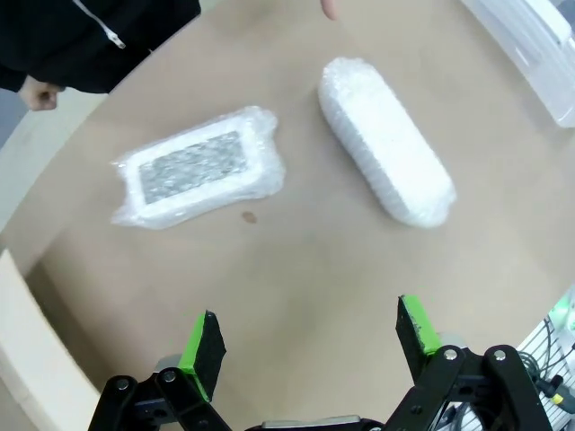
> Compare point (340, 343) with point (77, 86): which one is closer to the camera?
point (340, 343)
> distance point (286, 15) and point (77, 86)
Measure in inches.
about 17 inches
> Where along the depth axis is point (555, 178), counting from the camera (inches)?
about 13 inches
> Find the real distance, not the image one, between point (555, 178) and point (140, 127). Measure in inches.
about 21 inches
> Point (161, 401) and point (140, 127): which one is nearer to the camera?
point (161, 401)
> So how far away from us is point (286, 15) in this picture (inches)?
about 13 inches
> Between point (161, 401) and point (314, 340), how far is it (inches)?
about 11 inches
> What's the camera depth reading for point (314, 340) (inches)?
about 14 inches
